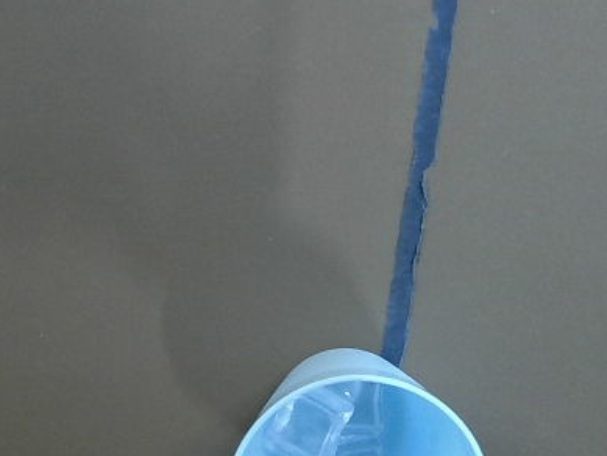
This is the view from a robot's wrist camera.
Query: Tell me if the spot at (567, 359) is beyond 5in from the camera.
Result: Yes.
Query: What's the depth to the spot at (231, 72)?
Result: 11.1in.
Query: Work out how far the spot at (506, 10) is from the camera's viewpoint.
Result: 11.0in.
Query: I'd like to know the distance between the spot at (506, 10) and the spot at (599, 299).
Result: 4.7in.
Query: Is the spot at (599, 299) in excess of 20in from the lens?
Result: No.
